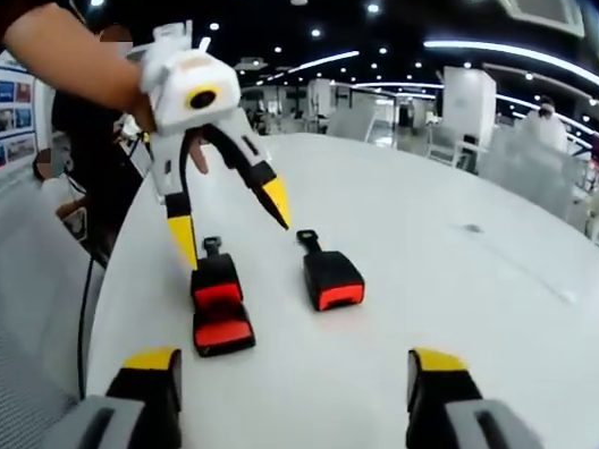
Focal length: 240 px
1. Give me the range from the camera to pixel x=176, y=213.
around 0.184m
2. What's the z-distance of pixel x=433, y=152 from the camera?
around 2.730m
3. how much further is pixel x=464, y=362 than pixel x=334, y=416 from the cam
around 0.024m
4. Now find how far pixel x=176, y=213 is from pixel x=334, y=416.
around 0.202m
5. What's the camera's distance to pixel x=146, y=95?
around 0.176m
